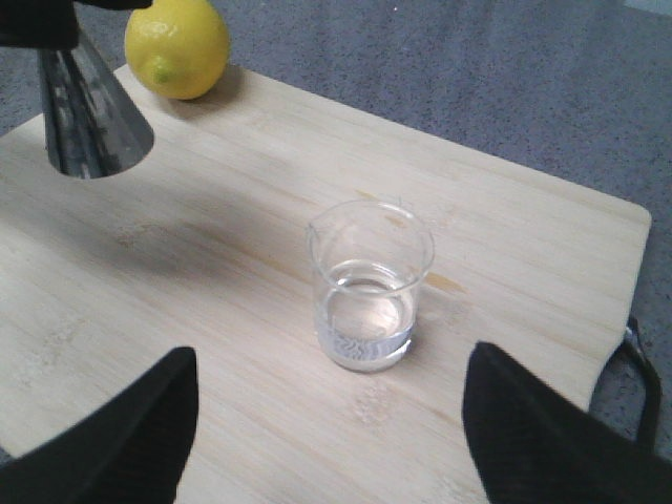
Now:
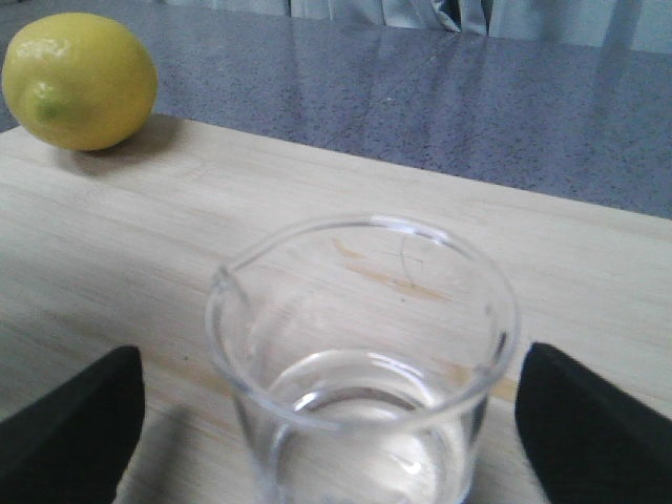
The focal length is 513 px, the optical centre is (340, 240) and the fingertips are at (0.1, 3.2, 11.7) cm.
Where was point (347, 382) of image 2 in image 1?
[361, 275]
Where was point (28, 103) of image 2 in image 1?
[149, 70]
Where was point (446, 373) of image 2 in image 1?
[406, 271]
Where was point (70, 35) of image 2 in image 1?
[177, 20]
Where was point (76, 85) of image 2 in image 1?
[182, 59]
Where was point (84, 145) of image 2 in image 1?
[181, 96]
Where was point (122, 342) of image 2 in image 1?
[231, 243]
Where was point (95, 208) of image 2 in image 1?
[195, 148]
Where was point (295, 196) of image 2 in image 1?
[330, 149]
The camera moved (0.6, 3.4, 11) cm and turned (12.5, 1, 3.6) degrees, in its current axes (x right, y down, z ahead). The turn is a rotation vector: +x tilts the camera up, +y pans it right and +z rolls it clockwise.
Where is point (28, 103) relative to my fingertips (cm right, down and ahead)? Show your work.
Match in image 1: (149, 70)
Lens distortion: small
Corrected for the turn = (149, 70) rotated by (-12.5, -1, -3.6) degrees = (141, 199)
Parallax in x = 141 - 28 = 113 px
Pixels from centre = 141 - 340 = -199 px
Depth = (focal length * move right - pixels from centre * move ahead) / parallax = (513 * 0.6 - (-199) * 11) / 113 = (307.8 - (-2189)) / 113 = 2496.8 / 113 = 22.1 cm
Right of the camera ~ -13.3 cm
Down from the camera ~ -5.8 cm
Offset = (right, down, depth) - fingertips = (-13.3, -5.8, 22.1) - (0.1, 3.2, 11.7) = (-13.4, -9.0, 10.4) cm
Between the fingers? no
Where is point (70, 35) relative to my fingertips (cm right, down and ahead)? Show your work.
Match in image 1: (177, 20)
Lens distortion: small
Corrected for the turn = (177, 20) rotated by (-12.5, -1, -3.6) degrees = (168, 152)
Parallax in y = 152 - 35 = 117 px
Pixels from centre = 152 - 240 = -88 px
Depth = (focal length * move down - pixels from centre * move ahead) / parallax = (513 * 3.4 - (-88) * 11) / 117 = (1744.2 - (-968)) / 117 = 2712.2 / 117 = 23.2 cm
Right of the camera ~ -12.0 cm
Down from the camera ~ -9.2 cm
Offset = (right, down, depth) - fingertips = (-12.0, -9.2, 23.2) - (0.1, 3.2, 11.7) = (-12.1, -12.4, 11.5) cm
Between the fingers? no
